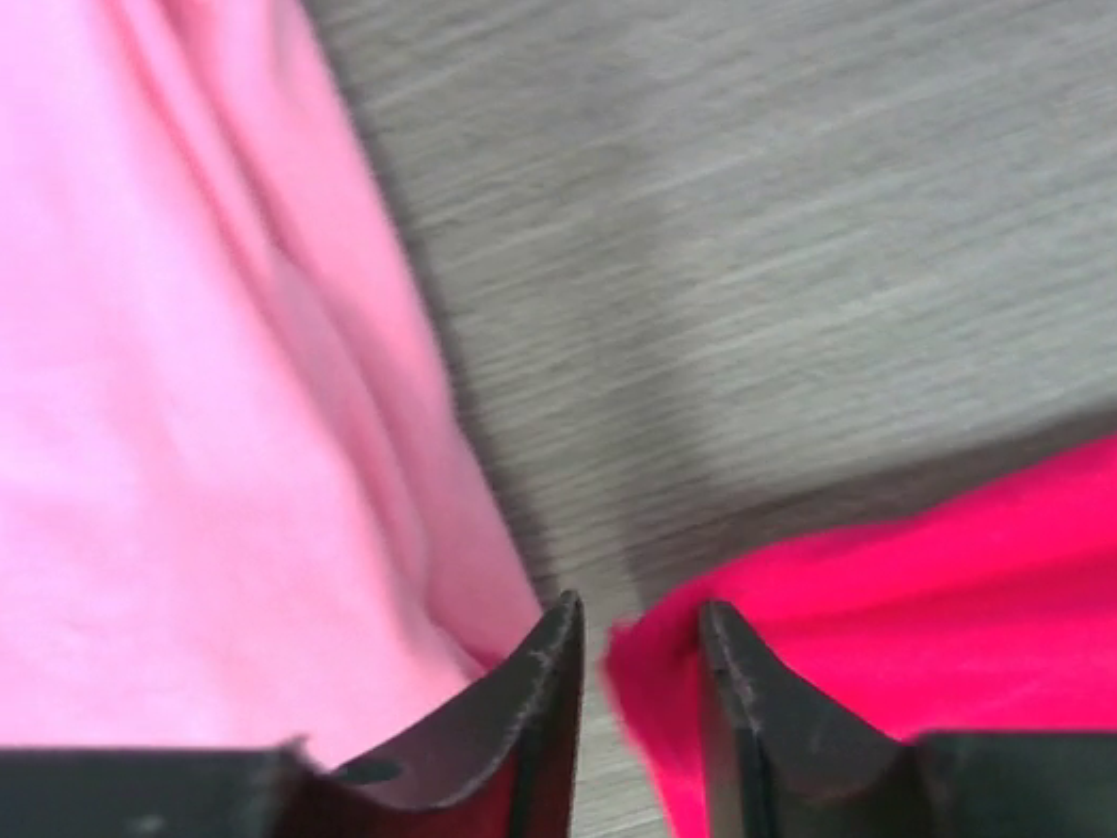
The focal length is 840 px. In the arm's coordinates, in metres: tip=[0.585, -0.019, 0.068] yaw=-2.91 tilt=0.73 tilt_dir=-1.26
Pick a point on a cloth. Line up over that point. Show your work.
Cloth: at (248, 549)
Spot straight below the gripper: (660, 562)
Error right in the picture ≈ -0.076 m
Error up in the picture ≈ 0.010 m
Picture right, in the arm's axes = (cos(yaw), sin(yaw)) = (cos(-2.91), sin(-2.91)) = (-0.973, -0.230)
Picture up, in the arm's axes = (-sin(yaw), cos(yaw)) = (0.230, -0.973)
Move = error right × picture right + error up × picture up = -0.076 × (-0.973, -0.230) + 0.010 × (0.230, -0.973) = (0.076, 0.008) m
Target = tip + move = (0.585, -0.019) + (0.076, 0.008) = (0.661, -0.011) m
Distance to move = √(0.076² + 0.008²) = 0.076 m
Already lined up (within 0.02 m)? 0.076 ≥ 0.02, so no
